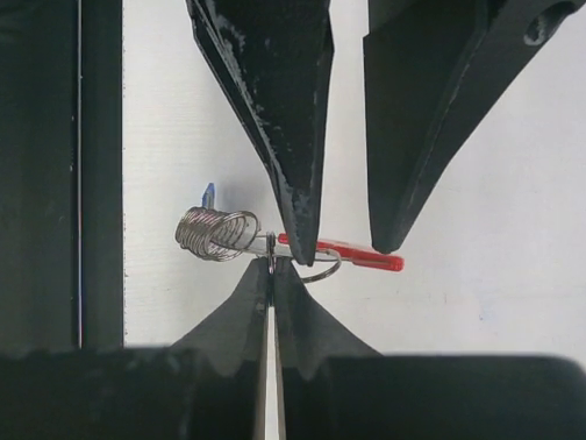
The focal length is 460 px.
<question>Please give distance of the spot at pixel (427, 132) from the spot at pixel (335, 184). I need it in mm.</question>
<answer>275 mm</answer>
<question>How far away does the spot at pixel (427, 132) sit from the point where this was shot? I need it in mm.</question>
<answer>110 mm</answer>
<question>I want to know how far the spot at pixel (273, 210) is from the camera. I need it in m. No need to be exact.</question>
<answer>0.37 m</answer>
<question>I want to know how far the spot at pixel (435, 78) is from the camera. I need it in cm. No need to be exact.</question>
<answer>10 cm</answer>
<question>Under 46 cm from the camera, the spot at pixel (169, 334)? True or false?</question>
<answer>True</answer>
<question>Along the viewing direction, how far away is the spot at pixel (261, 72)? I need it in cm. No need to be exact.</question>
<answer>8 cm</answer>
